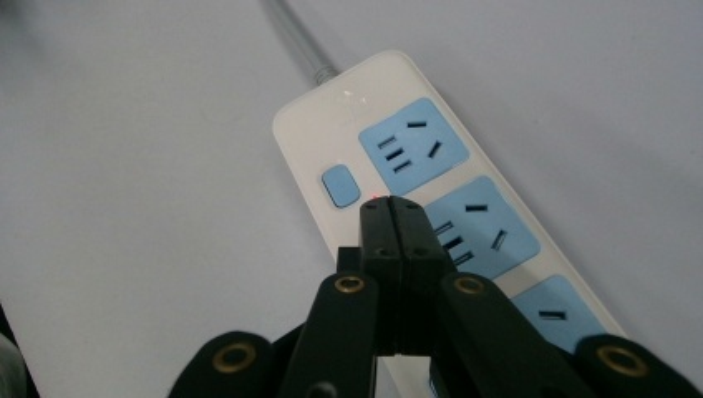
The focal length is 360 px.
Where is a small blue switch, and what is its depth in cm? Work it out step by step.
Pixel: (337, 184)
Endpoints: (331, 167), (349, 205)
Apparent span = √((349 − 331)² + (205 − 167)²) = 42 px
True span ≈ 1.8 cm
Depth = focal length × true span ÷ apparent span = 360 × 1.8 ÷ 42 = 15.4 cm
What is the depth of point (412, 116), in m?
0.148
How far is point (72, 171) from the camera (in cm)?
21.9
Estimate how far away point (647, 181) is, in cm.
14.8
